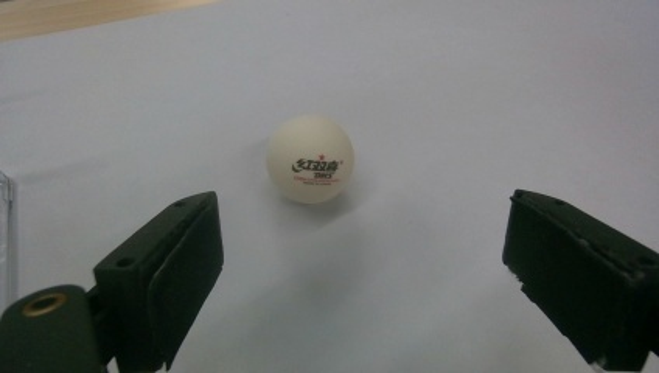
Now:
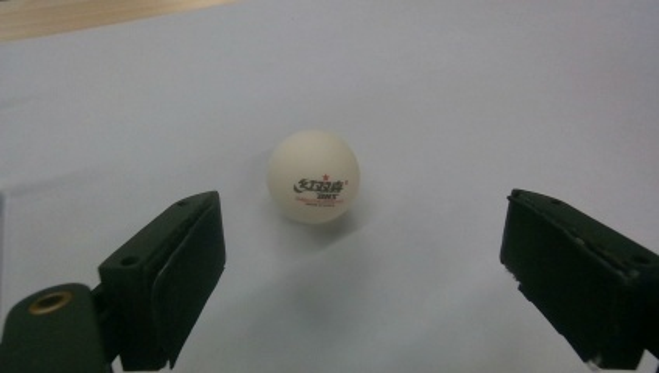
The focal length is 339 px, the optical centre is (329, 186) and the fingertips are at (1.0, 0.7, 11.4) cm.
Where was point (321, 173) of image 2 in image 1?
[317, 153]
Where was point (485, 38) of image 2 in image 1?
[479, 34]
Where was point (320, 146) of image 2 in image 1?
[316, 129]
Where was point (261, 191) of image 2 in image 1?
[261, 176]
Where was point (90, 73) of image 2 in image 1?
[90, 69]
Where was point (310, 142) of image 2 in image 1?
[306, 124]
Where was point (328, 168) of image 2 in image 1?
[324, 148]
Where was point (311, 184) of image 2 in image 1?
[308, 163]
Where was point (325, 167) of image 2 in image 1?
[321, 147]
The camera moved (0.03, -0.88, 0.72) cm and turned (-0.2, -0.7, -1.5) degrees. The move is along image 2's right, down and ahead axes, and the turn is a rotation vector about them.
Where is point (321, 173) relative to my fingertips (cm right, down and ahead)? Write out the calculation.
Same point in image 1: (317, 153)
Lens distortion: small
With the camera's turn undone = (317, 153) rotated by (0.2, 0.7, 1.5) degrees = (322, 152)
Parallax in y = 152 - 173 = -21 px
Pixels from centre = 152 - 186 = -34 px
Depth = (focal length × move down - pixels from centre × move ahead) / parallax = (339 × (-0.88) - (-34) × 0.72) / (-21) = (-298.32 - (-24.48)) / (-21) = -273.84 / (-21) = 13.0 cm
Right of the camera = (x - centre x) × depth / focal length = (321 - 329) × 13.0 / 339 = -0.3 cm
Down from the camera = (y - centre y) × depth / focal length = (173 - 186) × 13.0 / 339 = -0.5 cm
From the fingertips = (right, down, depth) - fingertips = (-0.3, -0.5, 13.0) - (1.0, 0.7, 11.4) = (-1.3, -1.2, 1.6) cm
Would closing now pinch that exact spot? no
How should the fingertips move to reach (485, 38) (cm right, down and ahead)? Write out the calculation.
Same point in image 1: (479, 34)
Lens distortion: small
With the camera's turn undone = (479, 34) rotated by (0.2, 0.7, 1.5) degrees = (488, 36)
Parallax in x = 488 - 485 = 3 px, too small to triangulate
Estimated depth ≈ 25.3 cm
Right of the camera ≈ 11.8 cm
Down from the camera ≈ -11.2 cm
From the fingertips = (right, down, depth) - fingertips = (11.8, -11.2, 25.3) - (1.0, 0.7, 11.4) = (10.8, -11.9, 13.9) cm
Would closing now pinch that exact spot? no
